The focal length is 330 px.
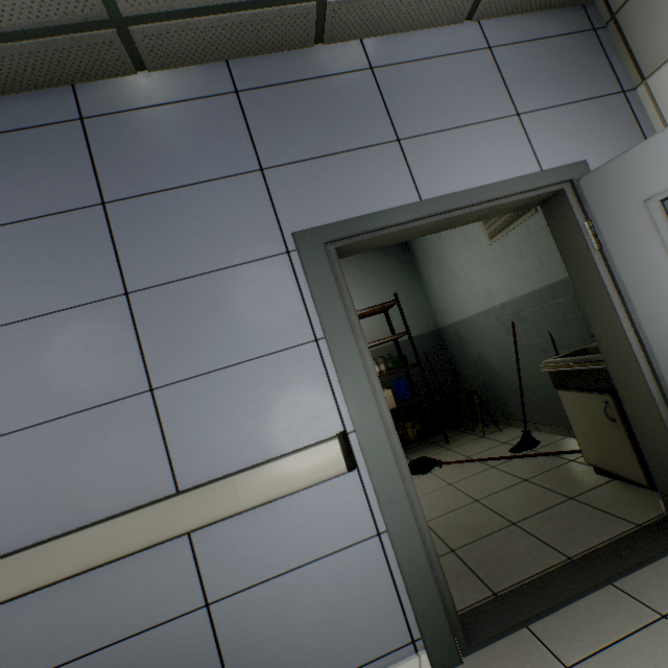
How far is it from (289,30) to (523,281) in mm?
3095

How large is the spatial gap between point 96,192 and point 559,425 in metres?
4.57

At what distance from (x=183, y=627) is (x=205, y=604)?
0.39ft

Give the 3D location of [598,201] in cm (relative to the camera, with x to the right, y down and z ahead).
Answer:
(148, -74, 186)

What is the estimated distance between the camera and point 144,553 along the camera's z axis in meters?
1.47

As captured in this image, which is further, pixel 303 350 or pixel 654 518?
pixel 654 518

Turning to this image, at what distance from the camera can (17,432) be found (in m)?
1.48

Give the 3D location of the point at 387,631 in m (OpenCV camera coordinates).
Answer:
(0.25, 1.37, 1.54)

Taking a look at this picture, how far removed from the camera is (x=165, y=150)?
1.77m

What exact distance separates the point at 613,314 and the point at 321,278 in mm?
1721

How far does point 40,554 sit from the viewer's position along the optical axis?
1.37 metres

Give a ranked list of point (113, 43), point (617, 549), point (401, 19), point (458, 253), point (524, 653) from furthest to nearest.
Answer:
point (458, 253) → point (401, 19) → point (617, 549) → point (113, 43) → point (524, 653)

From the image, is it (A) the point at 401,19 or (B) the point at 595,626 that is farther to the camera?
(A) the point at 401,19

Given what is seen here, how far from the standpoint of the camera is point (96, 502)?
1476 mm

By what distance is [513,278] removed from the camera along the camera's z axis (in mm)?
3742

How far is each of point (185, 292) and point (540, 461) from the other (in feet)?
11.5

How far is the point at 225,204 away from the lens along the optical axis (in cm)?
176

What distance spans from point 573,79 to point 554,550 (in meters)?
2.98

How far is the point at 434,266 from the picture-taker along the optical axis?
531cm

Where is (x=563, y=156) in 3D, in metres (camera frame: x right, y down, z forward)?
(1.42, -1.10, 2.07)

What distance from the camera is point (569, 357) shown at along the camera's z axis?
260 cm

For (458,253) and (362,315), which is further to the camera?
(362,315)

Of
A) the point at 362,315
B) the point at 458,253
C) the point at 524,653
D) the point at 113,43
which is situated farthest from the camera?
the point at 362,315
